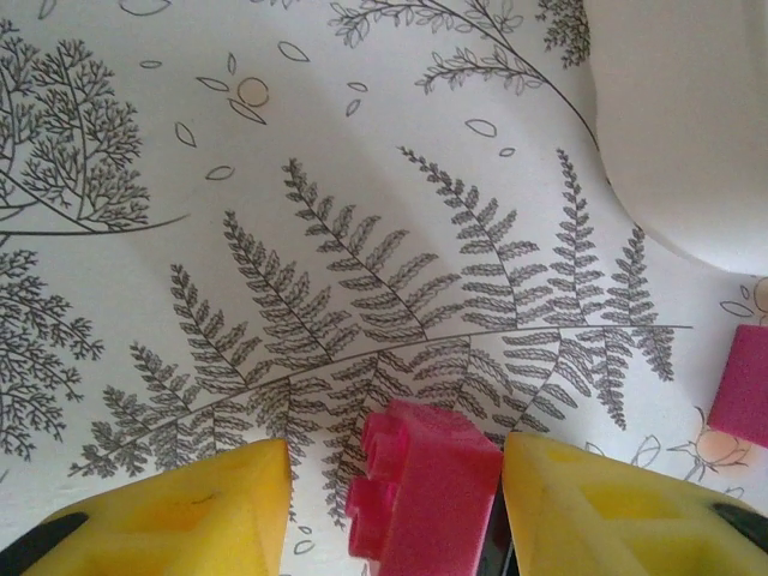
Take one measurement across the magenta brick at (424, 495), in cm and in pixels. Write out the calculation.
True size: about 3.0 cm
Endpoints: (354, 478), (491, 512)
Size in pixels = sqrt((491 - 354)^2 + (512 - 478)^2) = 141 px
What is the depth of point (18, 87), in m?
0.11
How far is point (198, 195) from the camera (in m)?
0.11
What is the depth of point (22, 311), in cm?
10.8
